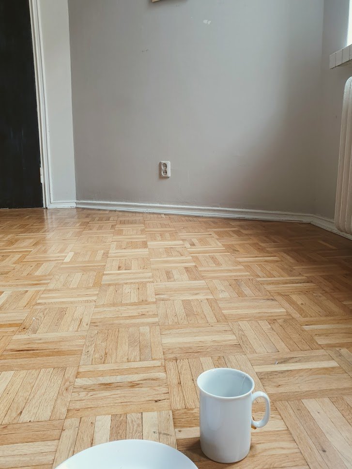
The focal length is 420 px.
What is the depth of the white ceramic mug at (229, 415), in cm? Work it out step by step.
Opposite edges: (232, 368), (232, 463)
Actual size ~ 12.1 cm
Size in pixels = 463 - 368 = 95 px
Distance = focal length * actual size / size in pixels = 420 * 12.1 / 95 = 53.5 cm
